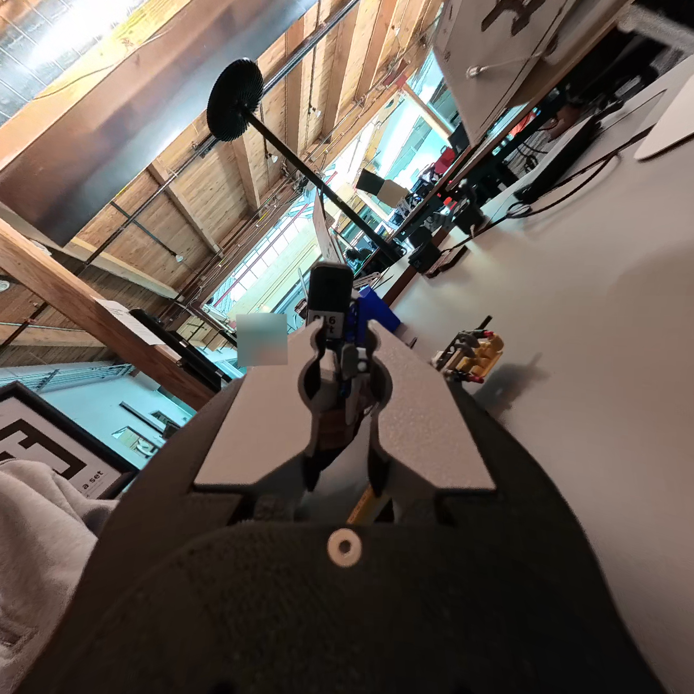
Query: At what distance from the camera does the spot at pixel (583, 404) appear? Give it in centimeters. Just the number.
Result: 16.2
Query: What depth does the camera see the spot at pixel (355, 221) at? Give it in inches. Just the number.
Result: 66.4
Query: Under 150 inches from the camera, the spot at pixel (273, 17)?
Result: Yes.
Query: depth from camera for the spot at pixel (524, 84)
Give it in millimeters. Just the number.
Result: 278
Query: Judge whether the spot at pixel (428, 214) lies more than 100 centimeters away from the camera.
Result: Yes.
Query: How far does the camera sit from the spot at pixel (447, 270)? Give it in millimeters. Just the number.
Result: 590
